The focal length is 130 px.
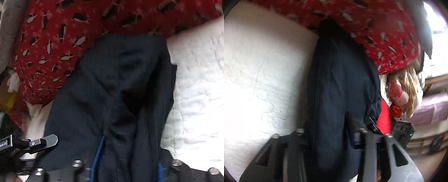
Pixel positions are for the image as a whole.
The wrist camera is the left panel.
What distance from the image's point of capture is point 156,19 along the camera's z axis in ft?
0.77

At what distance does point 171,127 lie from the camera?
0.12 meters

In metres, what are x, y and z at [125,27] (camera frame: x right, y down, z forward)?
(0.028, -0.143, 0.269)

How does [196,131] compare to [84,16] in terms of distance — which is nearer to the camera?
[196,131]

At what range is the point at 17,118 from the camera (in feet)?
2.84

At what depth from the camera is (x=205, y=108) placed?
99mm

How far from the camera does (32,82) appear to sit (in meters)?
0.54

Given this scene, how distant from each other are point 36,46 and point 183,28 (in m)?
0.42

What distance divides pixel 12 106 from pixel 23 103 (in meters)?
0.24

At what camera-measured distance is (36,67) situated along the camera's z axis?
0.45 meters

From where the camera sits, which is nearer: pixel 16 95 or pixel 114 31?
pixel 114 31

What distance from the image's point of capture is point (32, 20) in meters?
0.28

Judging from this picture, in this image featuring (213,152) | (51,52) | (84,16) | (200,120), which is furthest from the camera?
(51,52)

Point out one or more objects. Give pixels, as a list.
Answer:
- garment (121, 95)

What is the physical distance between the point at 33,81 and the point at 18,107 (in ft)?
1.88

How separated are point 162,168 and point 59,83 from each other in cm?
51.0

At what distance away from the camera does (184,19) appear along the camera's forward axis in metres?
0.21

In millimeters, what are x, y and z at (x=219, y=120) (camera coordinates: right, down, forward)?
(94, 24, 83)
